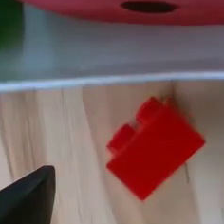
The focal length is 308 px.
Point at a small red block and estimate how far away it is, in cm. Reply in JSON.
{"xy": [156, 145], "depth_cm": 11.1}
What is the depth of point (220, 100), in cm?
13.4
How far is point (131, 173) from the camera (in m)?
0.11
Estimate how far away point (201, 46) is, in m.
0.12
